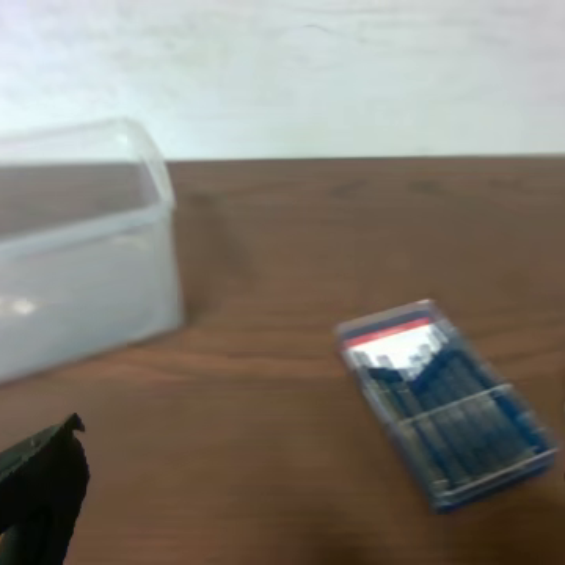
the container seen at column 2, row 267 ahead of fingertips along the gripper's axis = 173 millimetres
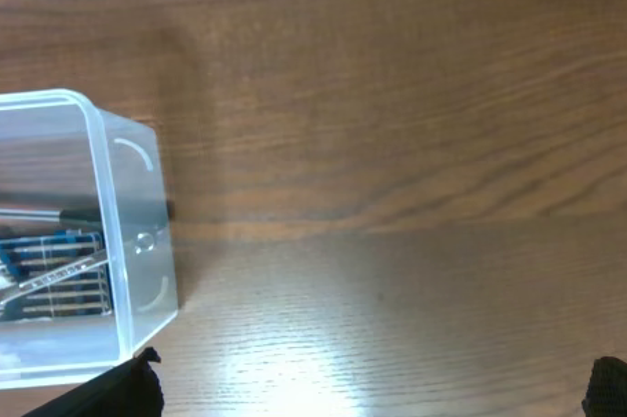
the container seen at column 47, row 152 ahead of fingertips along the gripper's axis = 291 millimetres
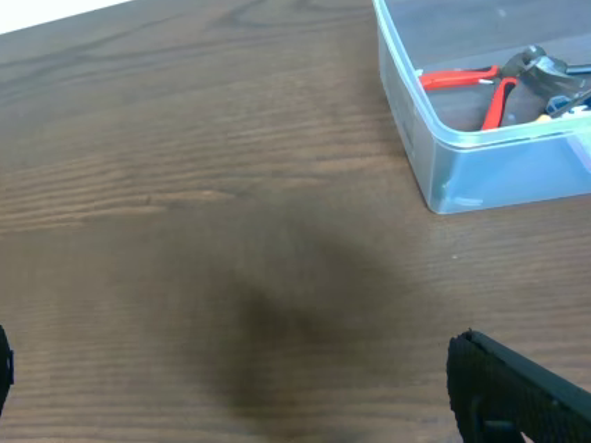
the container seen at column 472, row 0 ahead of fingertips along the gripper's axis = 338 millimetres
